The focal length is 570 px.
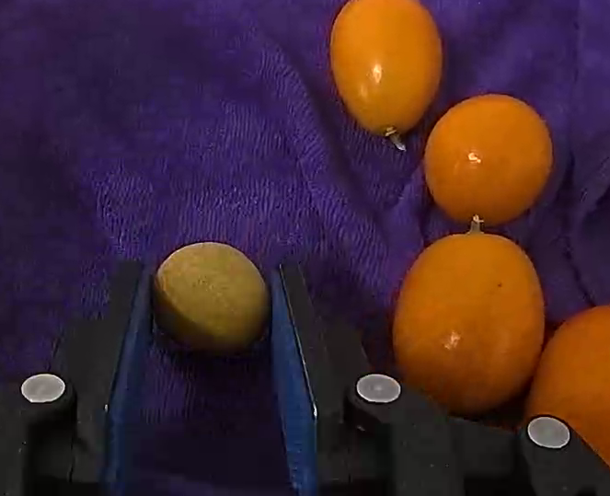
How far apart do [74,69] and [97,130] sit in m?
0.029

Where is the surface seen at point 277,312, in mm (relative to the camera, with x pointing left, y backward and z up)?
(5, -111, -13)

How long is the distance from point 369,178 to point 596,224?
0.205 feet

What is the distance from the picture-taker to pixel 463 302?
0.347 ft

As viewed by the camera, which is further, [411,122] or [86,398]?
[411,122]

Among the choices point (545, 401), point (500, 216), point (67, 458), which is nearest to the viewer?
point (67, 458)

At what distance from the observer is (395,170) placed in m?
0.146

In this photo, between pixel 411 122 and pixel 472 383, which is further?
pixel 411 122

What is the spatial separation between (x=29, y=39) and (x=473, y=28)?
0.500ft

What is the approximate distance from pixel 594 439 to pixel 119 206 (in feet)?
0.407

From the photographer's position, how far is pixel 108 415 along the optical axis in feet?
0.250

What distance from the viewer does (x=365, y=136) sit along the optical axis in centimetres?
15.0

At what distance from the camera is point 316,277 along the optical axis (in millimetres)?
136

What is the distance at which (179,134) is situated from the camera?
152 mm

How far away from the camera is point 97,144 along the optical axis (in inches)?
5.94

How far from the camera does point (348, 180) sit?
0.144 metres

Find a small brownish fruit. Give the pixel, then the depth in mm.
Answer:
(211, 295), 111 mm

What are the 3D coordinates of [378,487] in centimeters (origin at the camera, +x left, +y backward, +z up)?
(-1.1, -7.4, -3.4)
